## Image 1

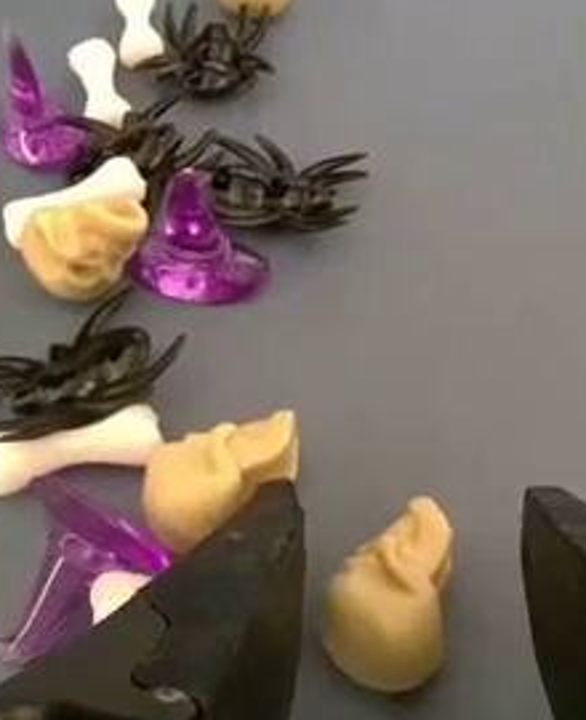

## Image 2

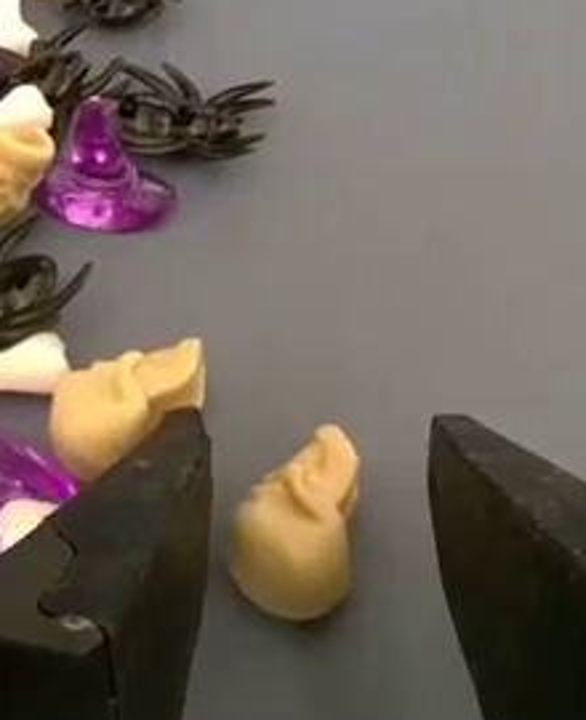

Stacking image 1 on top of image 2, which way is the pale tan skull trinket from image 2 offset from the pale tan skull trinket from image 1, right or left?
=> left
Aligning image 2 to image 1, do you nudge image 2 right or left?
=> right
